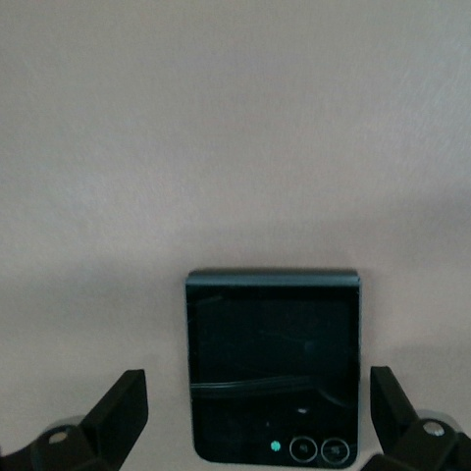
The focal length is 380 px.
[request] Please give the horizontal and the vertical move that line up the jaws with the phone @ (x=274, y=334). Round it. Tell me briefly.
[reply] Move 1 centimetre right and 2 centimetres up to align with the phone @ (x=274, y=334).
